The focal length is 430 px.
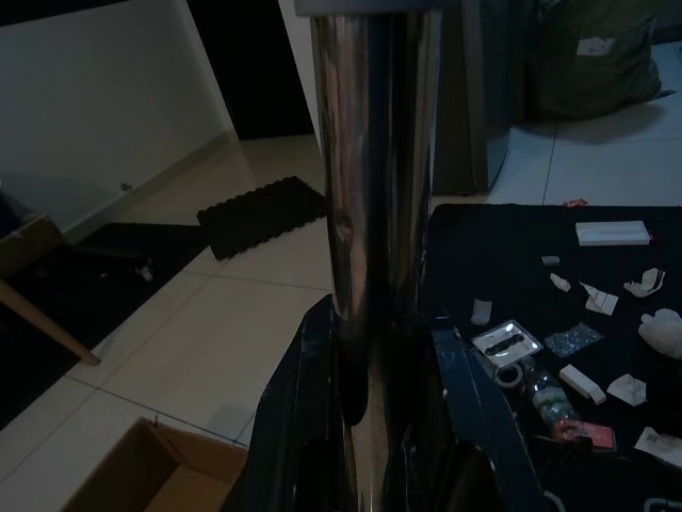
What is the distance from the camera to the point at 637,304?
101.2 centimetres

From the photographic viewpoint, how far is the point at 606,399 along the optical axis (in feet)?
2.767

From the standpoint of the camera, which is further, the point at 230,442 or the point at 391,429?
the point at 230,442

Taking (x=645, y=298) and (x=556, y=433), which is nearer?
(x=556, y=433)

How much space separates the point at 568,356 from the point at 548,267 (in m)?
0.329

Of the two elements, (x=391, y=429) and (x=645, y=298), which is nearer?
(x=391, y=429)

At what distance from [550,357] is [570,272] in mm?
317

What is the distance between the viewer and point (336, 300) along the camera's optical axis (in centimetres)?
7.8

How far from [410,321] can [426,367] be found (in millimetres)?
10

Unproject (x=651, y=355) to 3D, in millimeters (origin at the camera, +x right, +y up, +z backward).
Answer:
(657, -205, -897)

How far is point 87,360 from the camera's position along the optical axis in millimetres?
1303

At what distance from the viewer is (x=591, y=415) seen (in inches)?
32.67

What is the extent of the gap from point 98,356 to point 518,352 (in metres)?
1.246

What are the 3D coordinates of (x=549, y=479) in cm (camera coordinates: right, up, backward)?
(36.8, -39.3, -75.2)

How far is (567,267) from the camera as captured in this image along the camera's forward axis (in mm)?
1179

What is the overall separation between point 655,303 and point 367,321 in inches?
46.88

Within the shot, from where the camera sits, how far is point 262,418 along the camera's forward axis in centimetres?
6.7

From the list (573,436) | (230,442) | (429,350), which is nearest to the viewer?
(429,350)

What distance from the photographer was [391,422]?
0.086 meters

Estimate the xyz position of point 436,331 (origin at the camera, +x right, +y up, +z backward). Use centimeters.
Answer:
(1.8, -1.4, -8.1)

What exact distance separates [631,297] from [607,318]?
9.9 centimetres

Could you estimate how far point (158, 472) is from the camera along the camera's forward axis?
2.972 feet

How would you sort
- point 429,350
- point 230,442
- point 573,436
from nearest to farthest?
1. point 429,350
2. point 573,436
3. point 230,442
